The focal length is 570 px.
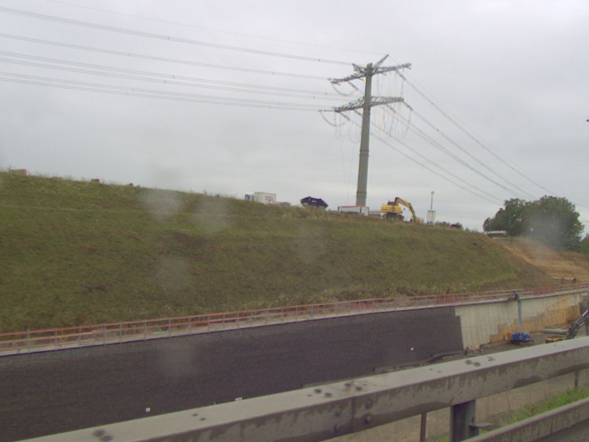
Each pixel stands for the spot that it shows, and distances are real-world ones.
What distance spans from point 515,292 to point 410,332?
79.2 feet

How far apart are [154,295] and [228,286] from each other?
25.7 ft

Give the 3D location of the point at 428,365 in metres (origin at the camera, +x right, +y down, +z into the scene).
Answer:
(14.26, 14.75, 59.25)

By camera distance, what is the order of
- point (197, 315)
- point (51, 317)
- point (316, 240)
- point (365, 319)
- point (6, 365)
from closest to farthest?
1. point (6, 365)
2. point (51, 317)
3. point (197, 315)
4. point (365, 319)
5. point (316, 240)

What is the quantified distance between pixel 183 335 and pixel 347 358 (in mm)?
18099

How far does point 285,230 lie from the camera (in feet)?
224

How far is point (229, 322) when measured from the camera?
1828 inches

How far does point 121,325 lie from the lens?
43.5 meters

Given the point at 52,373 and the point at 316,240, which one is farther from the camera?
the point at 316,240

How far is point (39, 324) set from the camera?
4032cm

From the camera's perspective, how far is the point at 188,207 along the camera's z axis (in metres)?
67.7

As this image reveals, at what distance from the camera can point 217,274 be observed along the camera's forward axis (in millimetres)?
54543

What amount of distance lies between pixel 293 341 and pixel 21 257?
78.5 ft

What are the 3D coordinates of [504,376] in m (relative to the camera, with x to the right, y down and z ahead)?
(19.99, 14.18, 53.14)

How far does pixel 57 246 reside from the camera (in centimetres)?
4891

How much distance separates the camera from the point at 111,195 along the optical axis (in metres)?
62.9

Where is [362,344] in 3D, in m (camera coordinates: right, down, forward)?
(6.80, 11.94, 56.26)

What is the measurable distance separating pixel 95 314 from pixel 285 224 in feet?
102

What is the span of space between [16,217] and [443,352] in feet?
152

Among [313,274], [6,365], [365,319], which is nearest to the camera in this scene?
[6,365]

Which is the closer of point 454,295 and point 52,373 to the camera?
point 52,373

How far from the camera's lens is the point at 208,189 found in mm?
74469

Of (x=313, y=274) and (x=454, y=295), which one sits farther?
(x=454, y=295)
